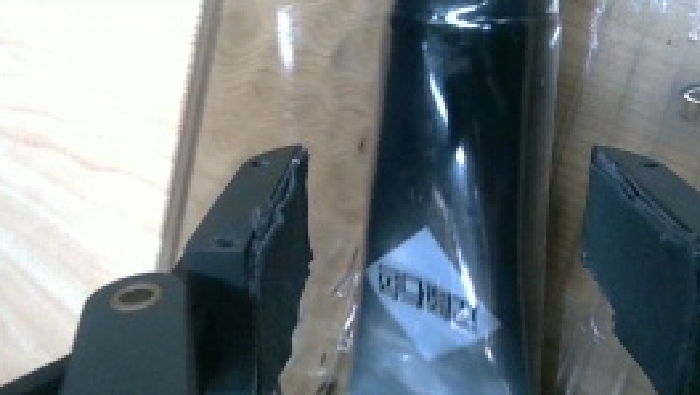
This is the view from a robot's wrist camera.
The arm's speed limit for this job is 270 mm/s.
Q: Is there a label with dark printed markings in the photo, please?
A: Yes, there is a pale label with dark printed markings.
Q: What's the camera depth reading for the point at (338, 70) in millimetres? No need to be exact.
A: 178 millimeters
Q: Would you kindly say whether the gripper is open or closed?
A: It is open.
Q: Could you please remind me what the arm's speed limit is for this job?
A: 270 mm/s.
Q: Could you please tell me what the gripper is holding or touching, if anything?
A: The gripper doesn't appear to be holding anything.
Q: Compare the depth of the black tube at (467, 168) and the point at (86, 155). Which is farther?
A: The point at (86, 155)
